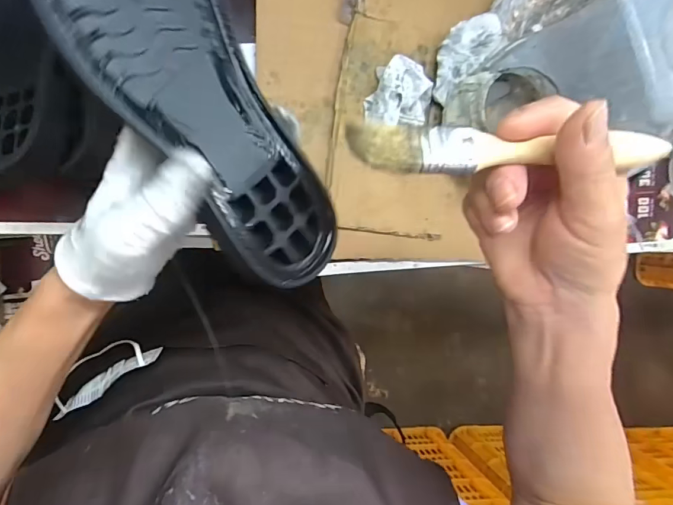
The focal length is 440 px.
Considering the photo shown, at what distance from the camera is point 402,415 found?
50.84 inches

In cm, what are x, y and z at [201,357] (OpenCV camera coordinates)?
(-11.5, 8.8, 35.9)

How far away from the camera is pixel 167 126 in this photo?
192 millimetres

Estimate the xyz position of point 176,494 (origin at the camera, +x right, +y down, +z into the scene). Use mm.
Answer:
(-61, 92, 161)

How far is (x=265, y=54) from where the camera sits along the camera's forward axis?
15.01 inches

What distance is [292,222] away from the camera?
22.8 centimetres

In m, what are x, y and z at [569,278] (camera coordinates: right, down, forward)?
(0.116, 0.013, 0.234)

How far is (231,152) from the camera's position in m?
0.208

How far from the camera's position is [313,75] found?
0.395 metres

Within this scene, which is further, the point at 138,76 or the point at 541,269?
the point at 541,269

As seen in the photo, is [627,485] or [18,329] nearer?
[18,329]

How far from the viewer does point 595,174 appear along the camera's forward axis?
0.639 feet

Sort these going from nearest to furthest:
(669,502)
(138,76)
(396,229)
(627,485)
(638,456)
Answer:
(138,76), (627,485), (396,229), (669,502), (638,456)

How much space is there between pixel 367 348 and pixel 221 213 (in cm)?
116.7

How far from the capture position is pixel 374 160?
0.627 feet

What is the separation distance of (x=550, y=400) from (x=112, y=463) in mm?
262

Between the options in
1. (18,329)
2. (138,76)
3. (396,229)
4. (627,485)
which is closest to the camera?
(138,76)

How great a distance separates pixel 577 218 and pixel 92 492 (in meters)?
0.250

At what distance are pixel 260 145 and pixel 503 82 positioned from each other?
28.5 centimetres

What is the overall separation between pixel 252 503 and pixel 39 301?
6.46 inches

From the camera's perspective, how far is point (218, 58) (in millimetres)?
209

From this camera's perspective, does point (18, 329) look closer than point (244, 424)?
No

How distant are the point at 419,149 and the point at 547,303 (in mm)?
121
